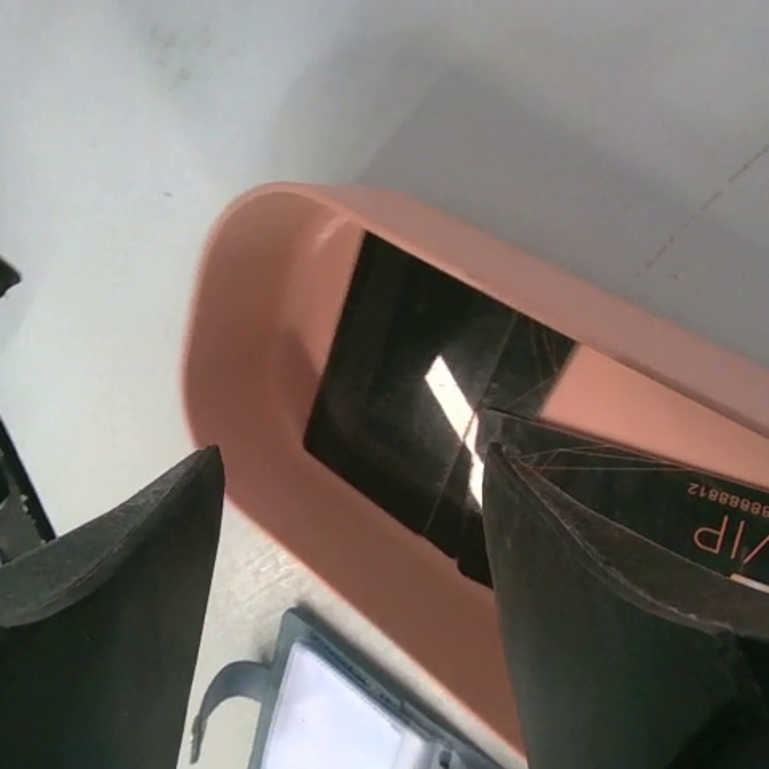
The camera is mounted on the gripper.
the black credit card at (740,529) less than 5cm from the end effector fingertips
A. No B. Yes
A
